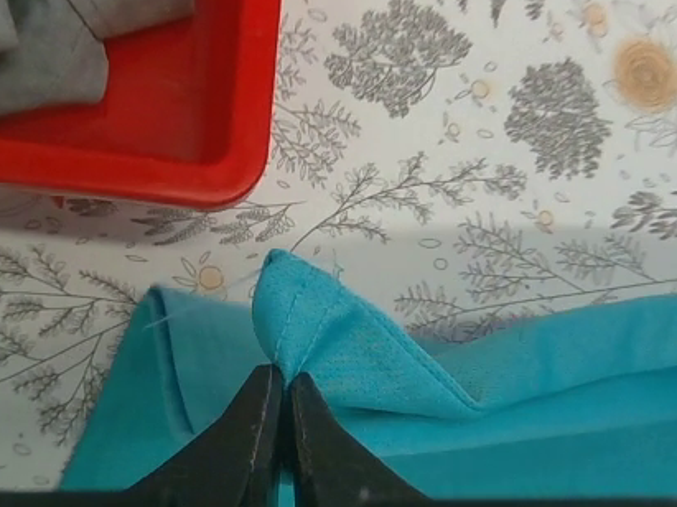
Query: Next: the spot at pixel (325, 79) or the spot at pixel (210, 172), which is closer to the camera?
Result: spot at pixel (210, 172)
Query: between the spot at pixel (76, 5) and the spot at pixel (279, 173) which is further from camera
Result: spot at pixel (279, 173)
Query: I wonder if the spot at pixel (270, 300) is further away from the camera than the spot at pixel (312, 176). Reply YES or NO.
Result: NO.
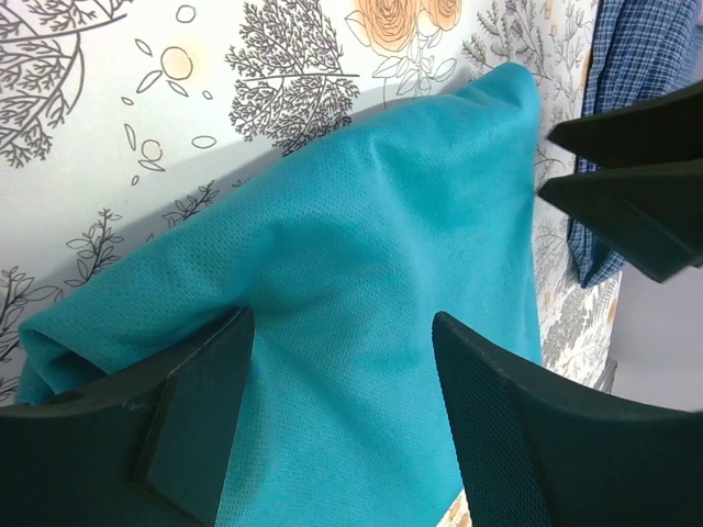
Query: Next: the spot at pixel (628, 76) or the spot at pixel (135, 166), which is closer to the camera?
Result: spot at pixel (135, 166)
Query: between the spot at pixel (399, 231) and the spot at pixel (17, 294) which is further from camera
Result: spot at pixel (399, 231)
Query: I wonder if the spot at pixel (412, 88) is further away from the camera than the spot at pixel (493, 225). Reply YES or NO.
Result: NO.
